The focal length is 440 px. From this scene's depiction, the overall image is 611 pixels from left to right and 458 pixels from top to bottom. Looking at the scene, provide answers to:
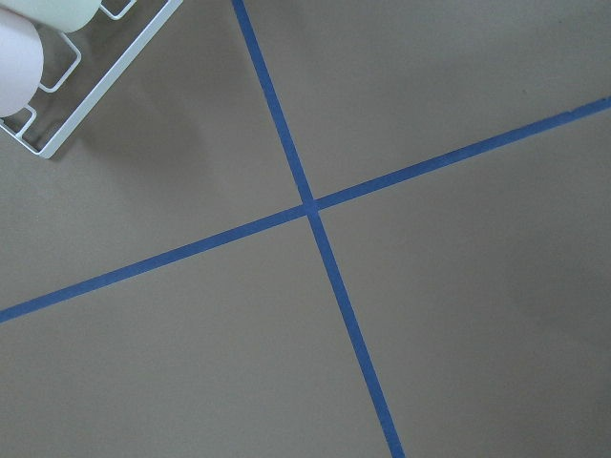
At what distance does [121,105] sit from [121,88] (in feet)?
0.052

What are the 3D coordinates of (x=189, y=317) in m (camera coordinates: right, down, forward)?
(-0.098, 0.072, 0.375)

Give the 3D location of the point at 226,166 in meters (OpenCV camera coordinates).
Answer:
(-0.069, -0.057, 0.385)

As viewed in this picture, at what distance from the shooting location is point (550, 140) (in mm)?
374

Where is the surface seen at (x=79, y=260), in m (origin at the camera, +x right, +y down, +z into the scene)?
(-0.196, 0.025, 0.384)

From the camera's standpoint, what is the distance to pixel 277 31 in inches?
15.55

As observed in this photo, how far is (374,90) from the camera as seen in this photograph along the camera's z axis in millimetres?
386

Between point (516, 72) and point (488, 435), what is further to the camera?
point (516, 72)

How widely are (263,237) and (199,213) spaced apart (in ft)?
0.195

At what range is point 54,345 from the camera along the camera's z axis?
1.241 feet

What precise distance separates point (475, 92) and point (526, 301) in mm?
182

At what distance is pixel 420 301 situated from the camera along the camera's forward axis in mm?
367

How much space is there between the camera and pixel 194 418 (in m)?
0.367

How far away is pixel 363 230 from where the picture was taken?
0.375m

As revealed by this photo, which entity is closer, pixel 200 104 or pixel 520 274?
pixel 520 274

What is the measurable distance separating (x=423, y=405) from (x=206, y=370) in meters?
0.180

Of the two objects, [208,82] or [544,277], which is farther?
[208,82]

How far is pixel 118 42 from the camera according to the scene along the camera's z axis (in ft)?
1.306

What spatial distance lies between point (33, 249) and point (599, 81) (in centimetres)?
50.9

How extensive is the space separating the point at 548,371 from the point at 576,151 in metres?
0.184

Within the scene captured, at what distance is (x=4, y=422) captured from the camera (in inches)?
14.72
